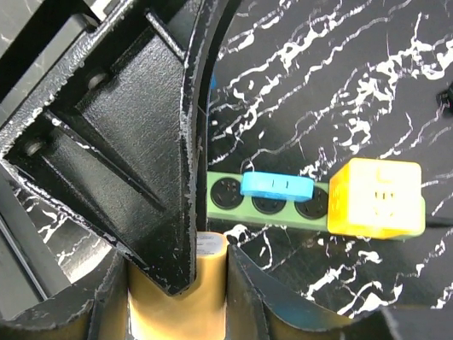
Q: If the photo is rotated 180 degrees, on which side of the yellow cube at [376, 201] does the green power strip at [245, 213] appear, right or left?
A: right
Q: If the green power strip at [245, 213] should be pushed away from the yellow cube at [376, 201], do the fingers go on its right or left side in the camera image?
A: right
